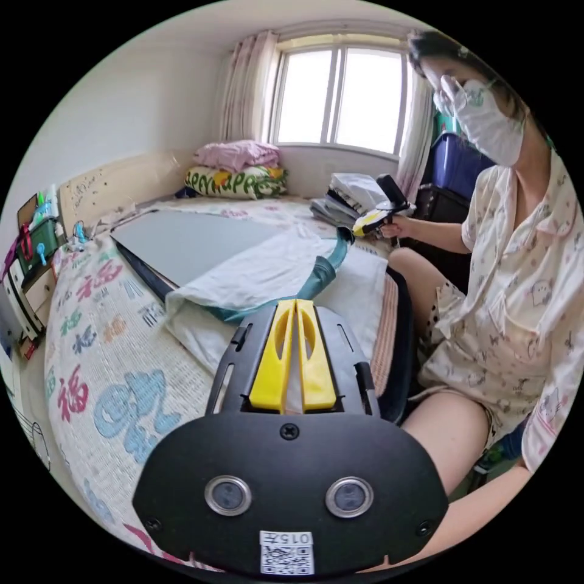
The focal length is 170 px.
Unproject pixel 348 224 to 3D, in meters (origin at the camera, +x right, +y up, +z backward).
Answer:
(0.387, 0.541, -1.129)

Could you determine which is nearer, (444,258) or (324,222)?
(444,258)

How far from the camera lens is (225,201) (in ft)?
5.943

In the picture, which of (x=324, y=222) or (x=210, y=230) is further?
(x=324, y=222)

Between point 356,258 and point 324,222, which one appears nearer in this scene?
point 356,258

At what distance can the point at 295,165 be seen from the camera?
2.095 m

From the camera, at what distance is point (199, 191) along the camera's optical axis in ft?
6.916

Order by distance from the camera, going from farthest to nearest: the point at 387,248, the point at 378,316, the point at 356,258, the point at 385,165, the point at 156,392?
the point at 385,165
the point at 387,248
the point at 356,258
the point at 378,316
the point at 156,392

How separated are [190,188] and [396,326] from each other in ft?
10.402

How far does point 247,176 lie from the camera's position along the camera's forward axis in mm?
1729

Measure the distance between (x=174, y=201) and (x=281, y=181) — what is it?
5.479ft

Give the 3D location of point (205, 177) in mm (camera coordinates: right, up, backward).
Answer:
(-1288, 1766, -1904)

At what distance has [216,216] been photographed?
1135mm

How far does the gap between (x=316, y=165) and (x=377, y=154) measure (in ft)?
2.843

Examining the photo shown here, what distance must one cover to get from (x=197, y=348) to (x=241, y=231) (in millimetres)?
722

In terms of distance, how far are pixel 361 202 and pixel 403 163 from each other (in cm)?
103.2

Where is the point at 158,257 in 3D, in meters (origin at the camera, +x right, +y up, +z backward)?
(-0.642, 0.200, -0.640)

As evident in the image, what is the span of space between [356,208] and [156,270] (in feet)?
4.204

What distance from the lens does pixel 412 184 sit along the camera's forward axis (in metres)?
1.353

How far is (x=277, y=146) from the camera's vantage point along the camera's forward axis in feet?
6.471

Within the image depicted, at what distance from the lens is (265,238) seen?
32.93 inches

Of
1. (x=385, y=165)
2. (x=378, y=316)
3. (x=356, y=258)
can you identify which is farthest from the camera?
(x=385, y=165)

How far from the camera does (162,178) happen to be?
6.313ft
